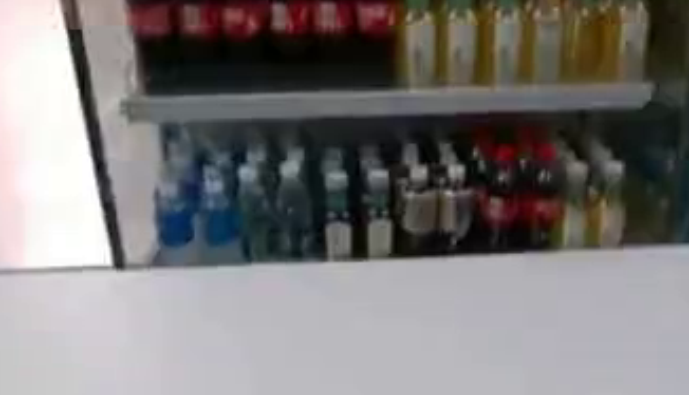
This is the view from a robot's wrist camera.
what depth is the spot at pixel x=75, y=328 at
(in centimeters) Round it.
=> 41 centimeters
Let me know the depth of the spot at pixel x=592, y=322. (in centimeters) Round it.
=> 39 centimeters
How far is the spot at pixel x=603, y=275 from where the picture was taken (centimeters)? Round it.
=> 44 centimeters
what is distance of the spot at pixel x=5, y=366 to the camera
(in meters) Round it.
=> 0.38 meters
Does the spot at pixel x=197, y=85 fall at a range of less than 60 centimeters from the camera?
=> No
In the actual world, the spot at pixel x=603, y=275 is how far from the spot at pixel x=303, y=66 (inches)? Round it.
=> 33 inches
